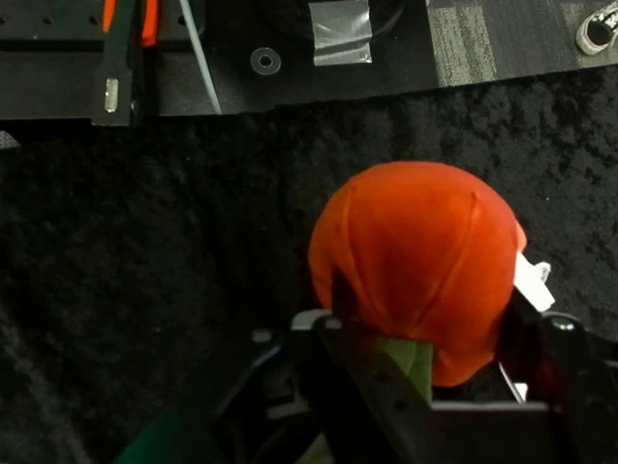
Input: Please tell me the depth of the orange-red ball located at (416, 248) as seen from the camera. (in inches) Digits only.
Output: 5
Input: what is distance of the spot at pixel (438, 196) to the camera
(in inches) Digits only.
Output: 5
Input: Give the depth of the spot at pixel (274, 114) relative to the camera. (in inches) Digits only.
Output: 8
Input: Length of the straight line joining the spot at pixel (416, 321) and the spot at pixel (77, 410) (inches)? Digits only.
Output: 5
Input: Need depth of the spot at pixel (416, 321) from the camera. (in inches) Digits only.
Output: 5
